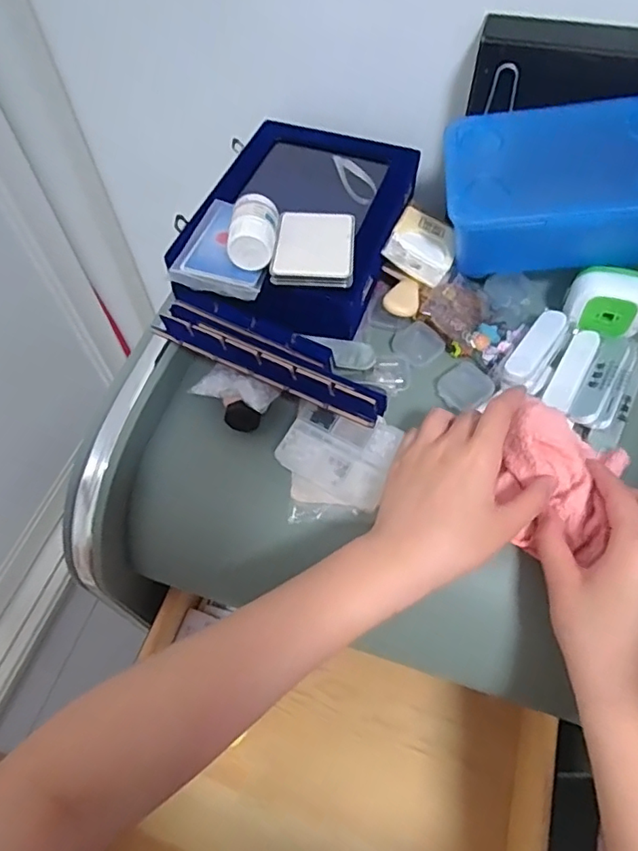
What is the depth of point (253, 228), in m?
0.372
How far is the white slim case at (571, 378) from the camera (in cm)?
41.6
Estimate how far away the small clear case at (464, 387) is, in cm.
41.9
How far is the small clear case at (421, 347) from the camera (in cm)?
44.1
